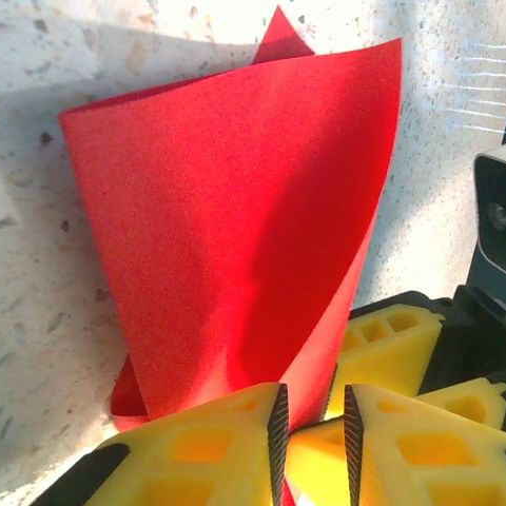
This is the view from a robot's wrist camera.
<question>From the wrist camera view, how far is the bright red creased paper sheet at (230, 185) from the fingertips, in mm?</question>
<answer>53 mm</answer>
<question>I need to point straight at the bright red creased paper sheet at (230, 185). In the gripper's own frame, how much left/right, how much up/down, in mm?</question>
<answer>left 20 mm, up 44 mm</answer>
